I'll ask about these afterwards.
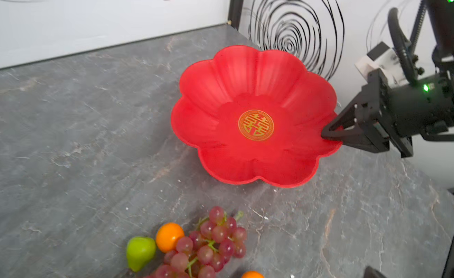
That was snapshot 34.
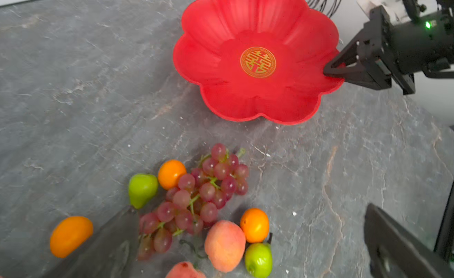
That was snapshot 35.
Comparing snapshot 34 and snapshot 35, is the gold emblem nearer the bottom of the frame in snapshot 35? no
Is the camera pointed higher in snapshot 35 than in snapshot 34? no
